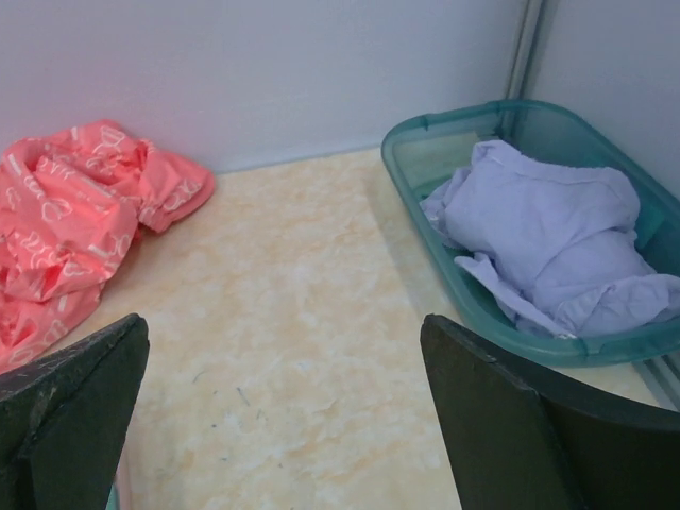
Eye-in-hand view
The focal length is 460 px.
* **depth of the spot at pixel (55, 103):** 59.1 cm
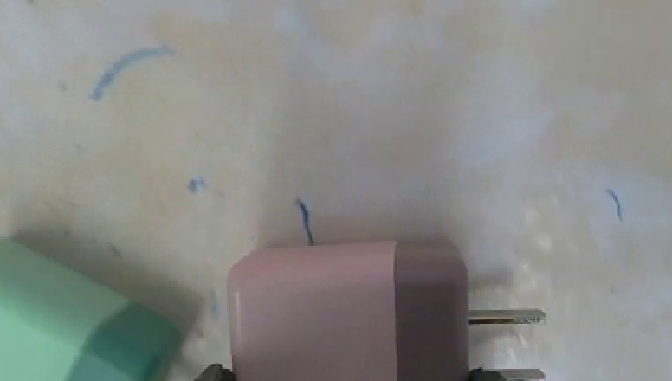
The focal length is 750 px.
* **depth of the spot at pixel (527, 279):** 16.3 cm
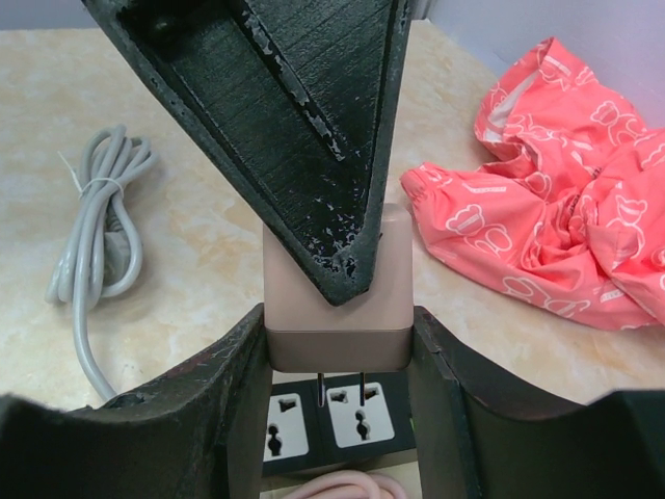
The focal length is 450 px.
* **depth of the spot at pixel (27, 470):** 3.8 cm
